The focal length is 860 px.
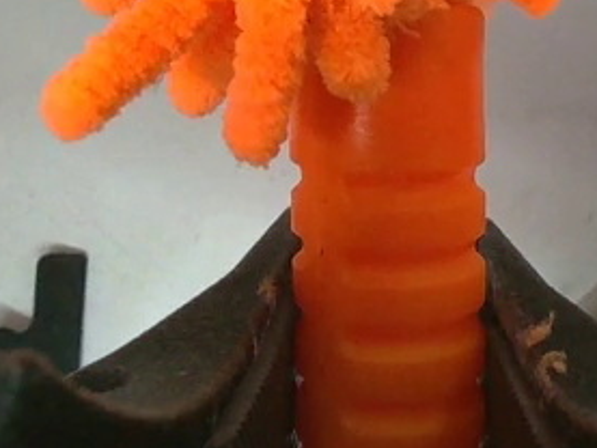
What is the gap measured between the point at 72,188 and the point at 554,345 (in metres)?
0.357

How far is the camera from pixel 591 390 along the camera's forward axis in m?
0.073

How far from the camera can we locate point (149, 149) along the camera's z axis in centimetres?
41.7

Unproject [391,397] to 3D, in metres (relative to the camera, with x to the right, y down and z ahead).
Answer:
(0.011, 0.021, 0.104)

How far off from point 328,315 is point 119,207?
1.051ft

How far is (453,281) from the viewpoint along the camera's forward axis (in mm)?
105

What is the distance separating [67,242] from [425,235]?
13.14 inches

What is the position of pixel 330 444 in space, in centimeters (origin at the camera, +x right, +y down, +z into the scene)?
(0.4, 2.7, 10.7)

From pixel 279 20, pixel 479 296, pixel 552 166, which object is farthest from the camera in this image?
pixel 552 166

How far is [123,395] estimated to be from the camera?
7.5 centimetres

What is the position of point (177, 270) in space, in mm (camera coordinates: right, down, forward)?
(-54, 20, 409)

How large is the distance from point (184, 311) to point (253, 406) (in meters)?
0.026

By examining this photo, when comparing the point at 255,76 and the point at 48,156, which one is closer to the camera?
the point at 255,76

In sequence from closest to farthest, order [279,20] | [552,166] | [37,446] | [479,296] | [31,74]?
[37,446] → [279,20] → [479,296] → [552,166] → [31,74]

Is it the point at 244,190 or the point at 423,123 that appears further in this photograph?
the point at 244,190

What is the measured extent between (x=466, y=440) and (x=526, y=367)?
26mm

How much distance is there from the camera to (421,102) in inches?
3.94

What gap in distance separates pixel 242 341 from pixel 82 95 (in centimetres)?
2.9

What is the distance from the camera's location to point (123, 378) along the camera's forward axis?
0.263ft

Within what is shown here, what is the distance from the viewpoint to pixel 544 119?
0.400 meters

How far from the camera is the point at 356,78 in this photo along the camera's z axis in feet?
0.295

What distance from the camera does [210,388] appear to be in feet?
0.248
